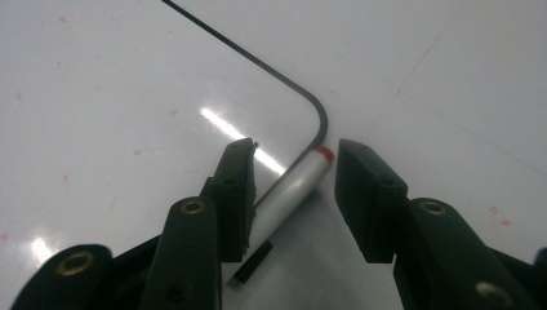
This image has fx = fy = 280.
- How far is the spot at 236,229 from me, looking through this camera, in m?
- The depth is 0.074 meters.
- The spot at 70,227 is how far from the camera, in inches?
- 4.0 inches, roughly.
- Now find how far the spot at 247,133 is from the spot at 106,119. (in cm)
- Around 6.3 centimeters, point to point.
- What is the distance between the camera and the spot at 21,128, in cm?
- Depth: 11.9 centimeters.
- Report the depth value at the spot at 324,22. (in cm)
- The spot at 324,22 sits about 16.5 centimeters away.
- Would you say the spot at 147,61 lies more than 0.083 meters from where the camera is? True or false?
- True
